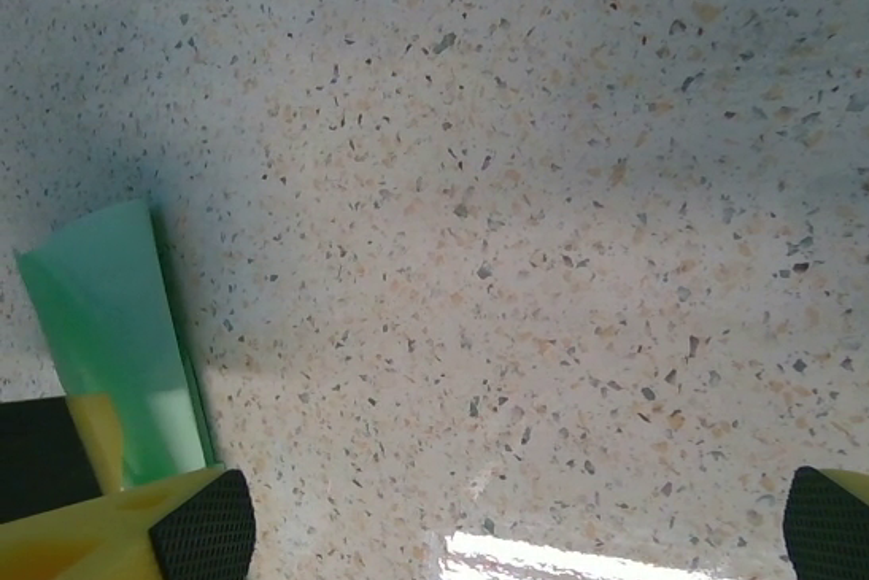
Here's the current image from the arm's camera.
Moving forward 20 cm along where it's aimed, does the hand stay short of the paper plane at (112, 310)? No.
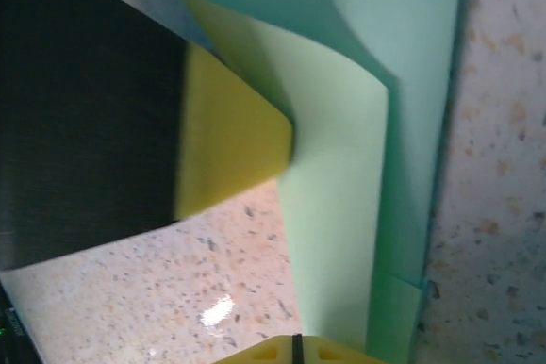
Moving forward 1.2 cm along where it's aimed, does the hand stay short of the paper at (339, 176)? Yes.
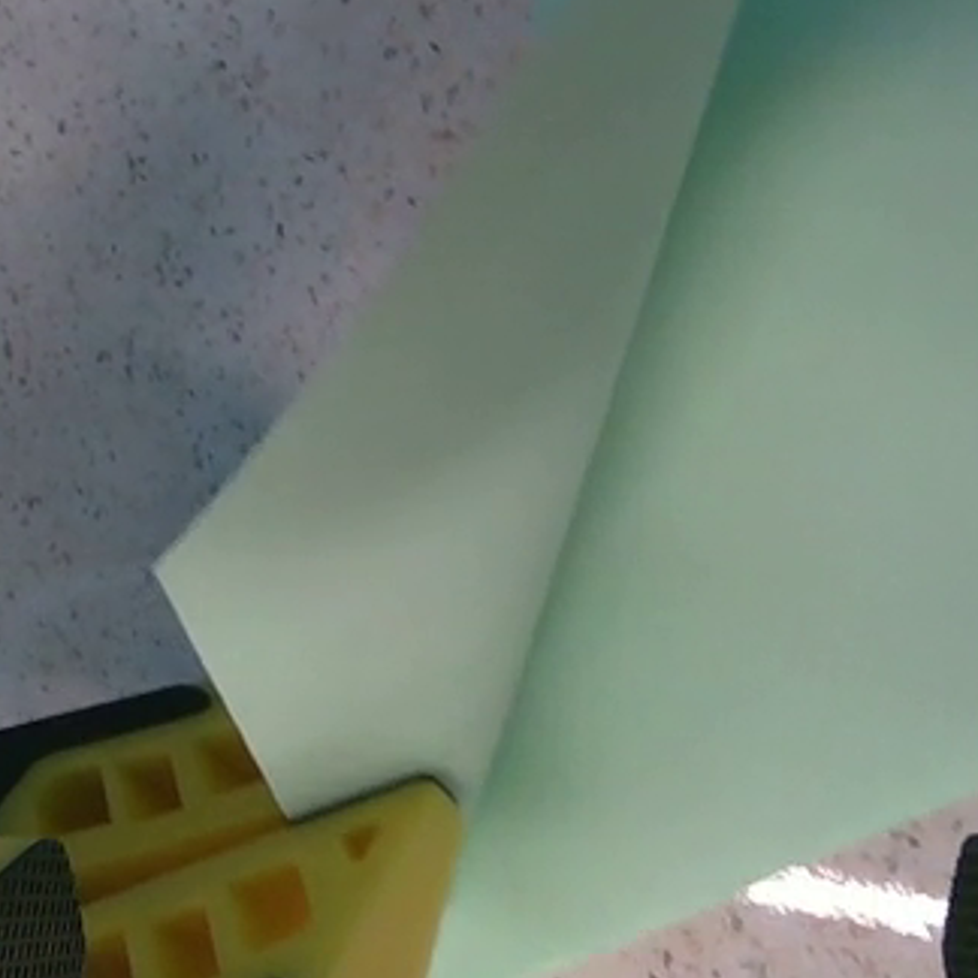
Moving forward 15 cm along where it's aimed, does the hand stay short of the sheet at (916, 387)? No.
